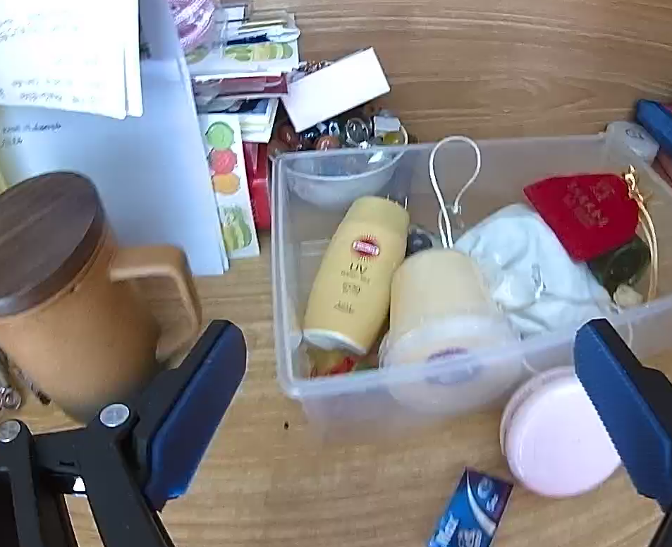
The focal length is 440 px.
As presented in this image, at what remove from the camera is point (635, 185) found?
0.796ft

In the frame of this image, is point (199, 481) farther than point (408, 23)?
No

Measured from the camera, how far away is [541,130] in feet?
1.282

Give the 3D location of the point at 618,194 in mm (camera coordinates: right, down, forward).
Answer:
(182, -47, 234)

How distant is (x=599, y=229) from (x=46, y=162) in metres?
0.358

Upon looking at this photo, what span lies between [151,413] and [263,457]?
5.78 inches

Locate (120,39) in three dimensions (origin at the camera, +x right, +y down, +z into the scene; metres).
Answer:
(-0.092, -0.088, 0.142)

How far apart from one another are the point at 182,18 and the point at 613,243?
293mm

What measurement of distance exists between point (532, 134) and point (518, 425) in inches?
12.95

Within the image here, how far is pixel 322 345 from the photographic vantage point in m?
0.240

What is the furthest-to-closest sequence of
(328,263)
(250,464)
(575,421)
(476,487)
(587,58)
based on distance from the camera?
(587,58), (328,263), (250,464), (476,487), (575,421)

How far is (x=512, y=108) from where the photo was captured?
14.61 inches

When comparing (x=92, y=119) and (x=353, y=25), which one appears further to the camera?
(x=353, y=25)

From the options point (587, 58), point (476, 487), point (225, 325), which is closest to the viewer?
point (225, 325)

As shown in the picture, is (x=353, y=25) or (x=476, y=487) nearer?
(x=476, y=487)

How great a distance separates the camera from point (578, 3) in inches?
11.49

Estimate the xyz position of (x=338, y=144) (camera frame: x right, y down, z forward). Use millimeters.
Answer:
(0, -89, 291)

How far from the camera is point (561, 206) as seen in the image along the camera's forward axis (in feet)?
0.842

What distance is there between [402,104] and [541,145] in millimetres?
138

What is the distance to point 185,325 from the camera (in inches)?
8.73

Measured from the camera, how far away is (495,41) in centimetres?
32.1

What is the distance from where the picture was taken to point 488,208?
0.309 m

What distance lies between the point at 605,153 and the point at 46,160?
40.5cm
